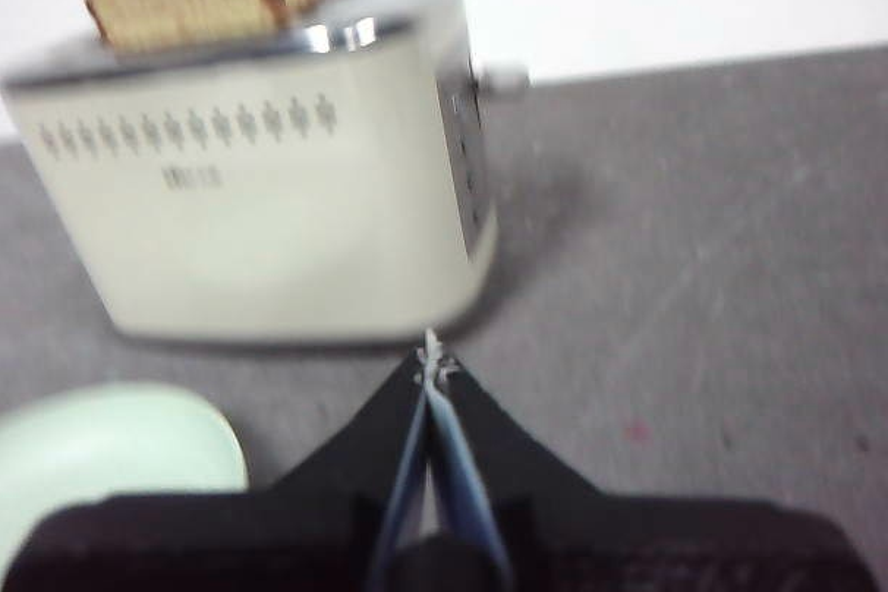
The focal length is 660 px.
I need to move sideways to line up with the side lever at pixel (506, 74), and the move is 4 centimetres to the right.
The up/down offset of the side lever at pixel (506, 74) from the tool axis, in the gripper frame, is 2 centimetres up.
Depth-wise, along the approach, the side lever at pixel (506, 74) lies in front of the fingers by 27 centimetres.
